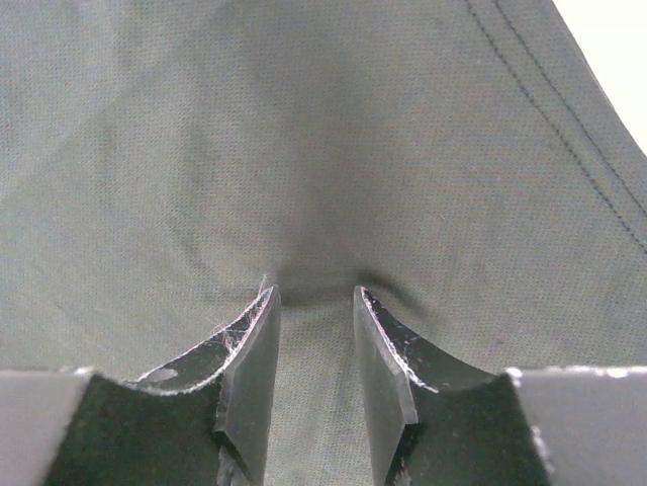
- Is the robot's tool lined up with the cloth located at [198, 147], allowing 20 millimeters of error? Reply YES or NO.
- NO
- Would moving the gripper 57 millimeters in its pointing direction leave it still before the cloth located at [198, 147]? Reply YES or NO.
- NO
